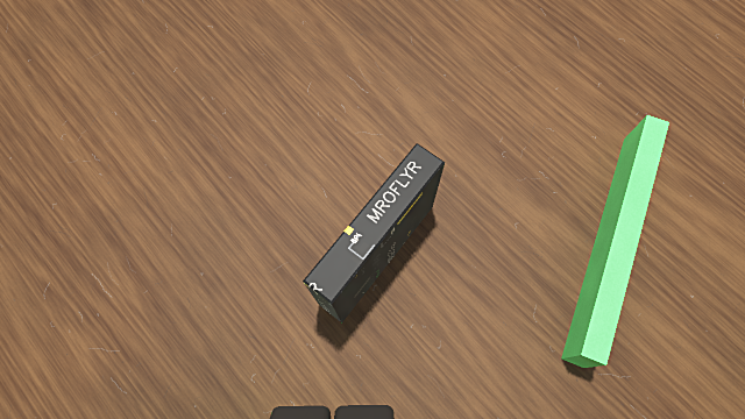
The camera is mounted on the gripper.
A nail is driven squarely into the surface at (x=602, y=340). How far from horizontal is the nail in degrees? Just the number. 90
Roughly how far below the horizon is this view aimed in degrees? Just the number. 71
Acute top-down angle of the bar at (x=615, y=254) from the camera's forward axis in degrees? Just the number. 25
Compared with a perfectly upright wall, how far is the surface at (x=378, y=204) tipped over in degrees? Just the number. 89
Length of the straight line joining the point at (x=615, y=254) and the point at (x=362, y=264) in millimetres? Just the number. 110
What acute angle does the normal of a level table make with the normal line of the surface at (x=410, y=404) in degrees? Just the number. 0
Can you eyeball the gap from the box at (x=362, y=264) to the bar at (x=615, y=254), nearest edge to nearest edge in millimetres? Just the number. 77
